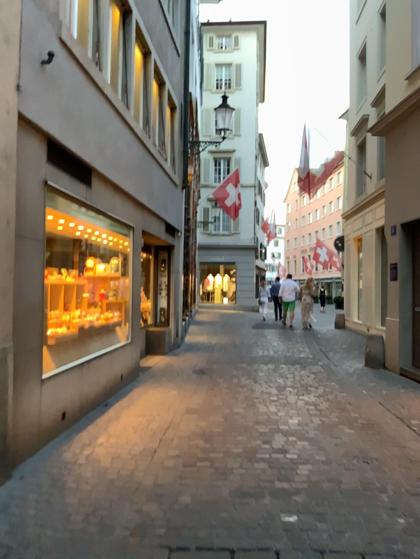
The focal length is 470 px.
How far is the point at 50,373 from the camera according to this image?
3955 mm

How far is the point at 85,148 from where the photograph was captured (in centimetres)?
459

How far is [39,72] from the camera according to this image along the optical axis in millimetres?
3588

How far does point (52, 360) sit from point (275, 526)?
2.43 metres

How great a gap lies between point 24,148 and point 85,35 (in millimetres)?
1880

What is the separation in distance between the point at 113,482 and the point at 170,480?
1.28 ft

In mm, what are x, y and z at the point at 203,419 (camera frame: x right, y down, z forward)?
(-57, 1471, 4715)

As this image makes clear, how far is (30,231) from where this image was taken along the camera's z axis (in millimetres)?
3334

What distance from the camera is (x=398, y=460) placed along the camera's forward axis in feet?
12.1

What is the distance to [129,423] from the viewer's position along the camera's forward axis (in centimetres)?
447

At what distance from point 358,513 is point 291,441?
129cm

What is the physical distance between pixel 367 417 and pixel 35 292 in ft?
11.5

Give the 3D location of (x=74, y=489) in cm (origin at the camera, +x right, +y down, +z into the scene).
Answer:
(-88, 141, 306)

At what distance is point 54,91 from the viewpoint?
389 centimetres

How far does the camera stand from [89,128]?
4.70 meters

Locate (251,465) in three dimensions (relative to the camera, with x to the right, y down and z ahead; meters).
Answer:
(0.32, 1.46, 3.55)

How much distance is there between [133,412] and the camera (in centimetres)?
482

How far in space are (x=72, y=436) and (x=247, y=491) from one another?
5.54 feet
